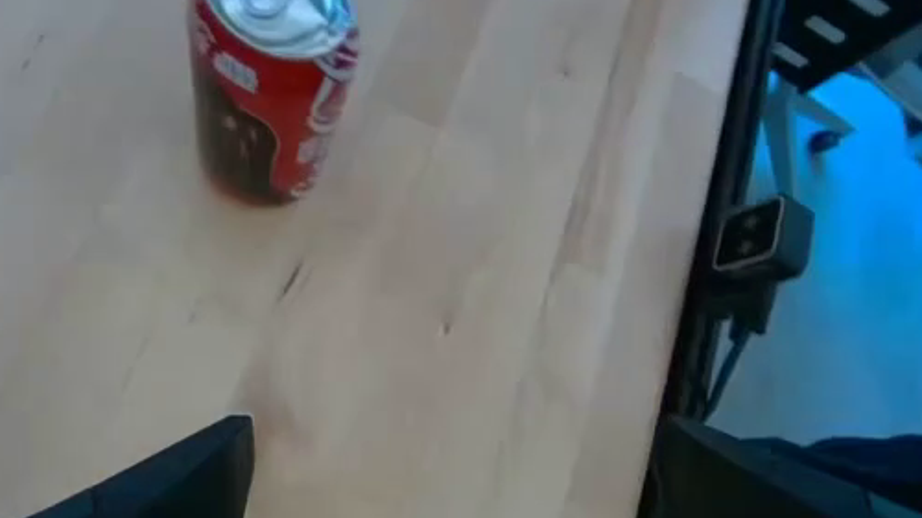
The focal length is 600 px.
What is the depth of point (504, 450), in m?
0.33
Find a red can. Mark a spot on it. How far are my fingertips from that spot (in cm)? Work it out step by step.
Where the fingertips would meet: pixel (448, 440), depth ≈ 11.0 cm
Red can: pixel (273, 45), depth ≈ 20.9 cm
Forward = object depth − fingertip depth = 20.9 − 11.0 = 9.9 cm
Right of the fingertips ≈ -5.2 cm
Down from the fingertips ≈ -12.1 cm
Distance = √(forward² + right² + down²) = √(9.9² + (-5.2)² + (-12.1)²) = 16.5 cm
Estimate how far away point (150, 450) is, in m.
0.28
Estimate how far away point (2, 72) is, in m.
0.29
